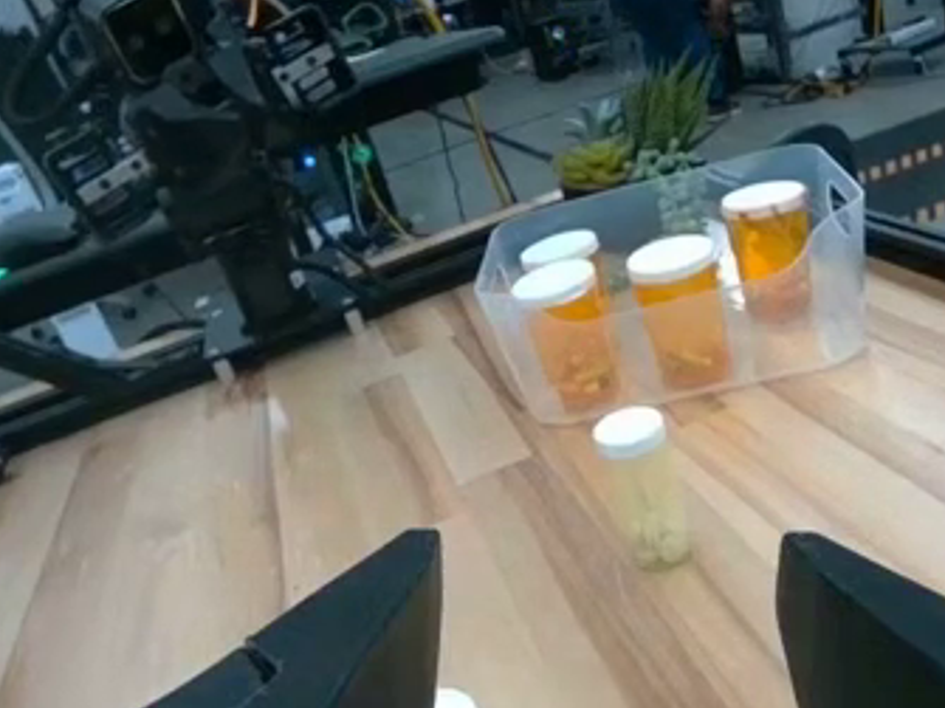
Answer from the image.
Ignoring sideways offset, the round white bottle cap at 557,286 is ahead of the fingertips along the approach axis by 0.375 m.
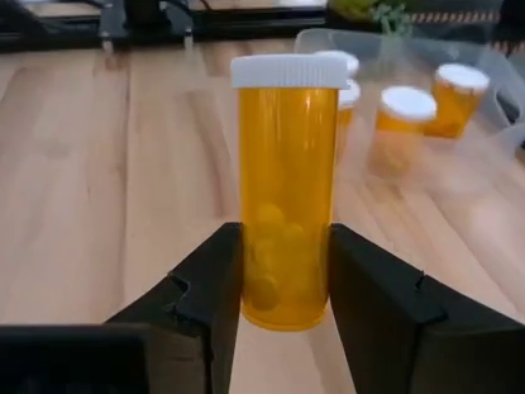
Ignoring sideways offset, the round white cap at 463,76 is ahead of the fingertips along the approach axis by 0.291 m.
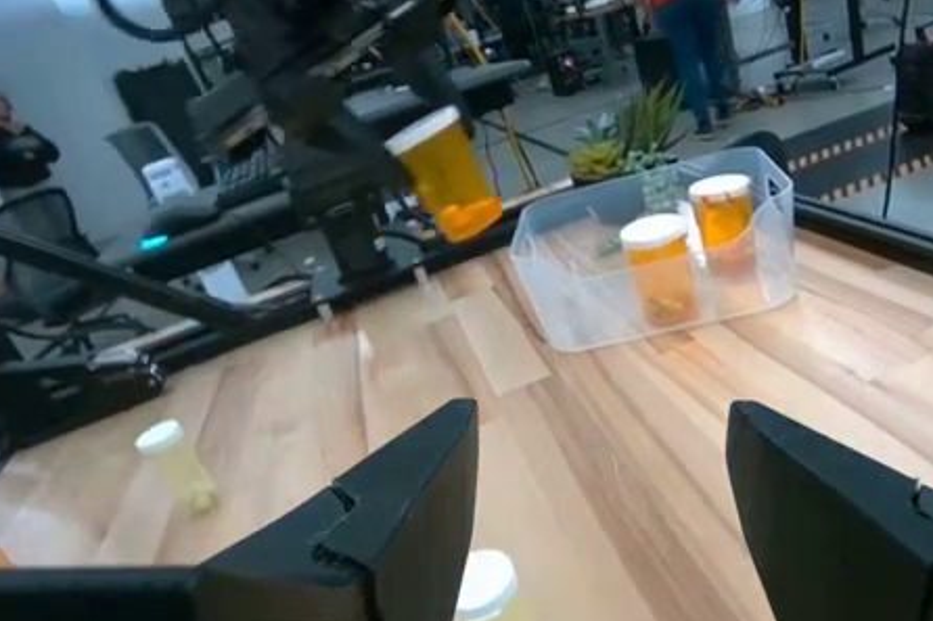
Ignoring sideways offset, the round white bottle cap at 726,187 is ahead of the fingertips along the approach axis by 0.414 m.
